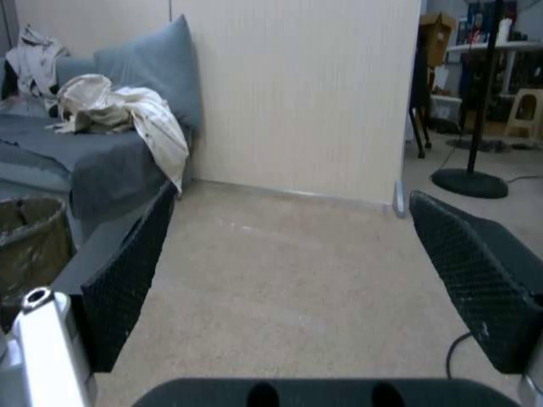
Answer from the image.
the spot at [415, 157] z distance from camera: 2.229 m
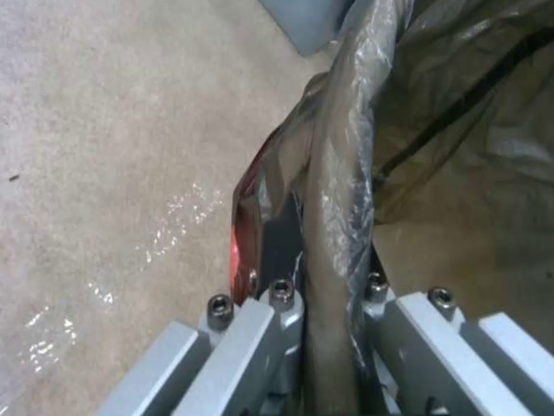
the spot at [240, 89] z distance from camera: 0.569 m
